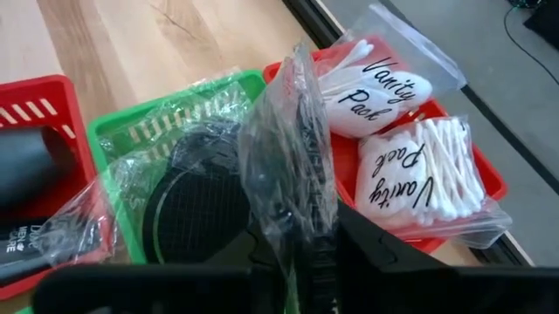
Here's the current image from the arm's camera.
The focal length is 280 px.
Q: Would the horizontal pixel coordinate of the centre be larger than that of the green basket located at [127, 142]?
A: yes
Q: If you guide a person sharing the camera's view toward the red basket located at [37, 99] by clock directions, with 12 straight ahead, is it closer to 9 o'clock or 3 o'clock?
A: 9 o'clock
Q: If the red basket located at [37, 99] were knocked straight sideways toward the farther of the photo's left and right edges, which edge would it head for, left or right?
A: right
